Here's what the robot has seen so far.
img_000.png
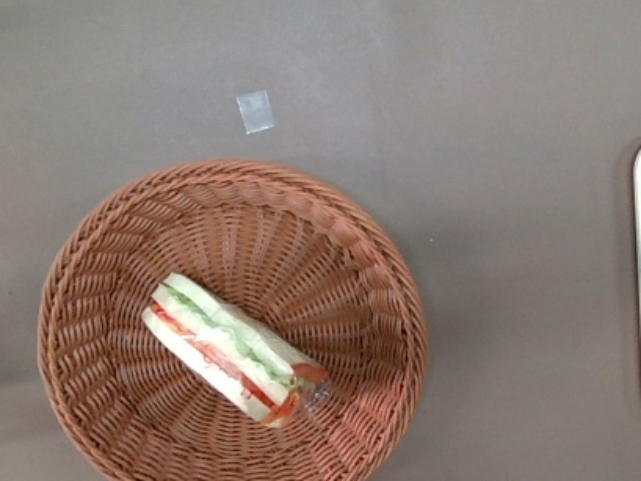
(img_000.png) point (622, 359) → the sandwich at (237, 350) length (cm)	34
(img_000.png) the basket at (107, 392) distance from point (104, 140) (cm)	21
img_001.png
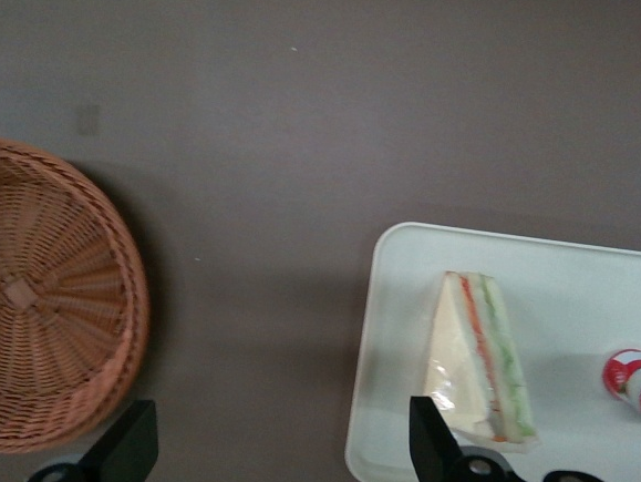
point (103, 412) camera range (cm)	39
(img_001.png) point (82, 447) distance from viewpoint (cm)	45
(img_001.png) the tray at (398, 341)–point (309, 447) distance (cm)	14
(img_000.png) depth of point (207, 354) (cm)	43
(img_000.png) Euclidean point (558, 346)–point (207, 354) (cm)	30
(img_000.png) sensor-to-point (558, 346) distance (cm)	52
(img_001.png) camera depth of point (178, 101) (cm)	41
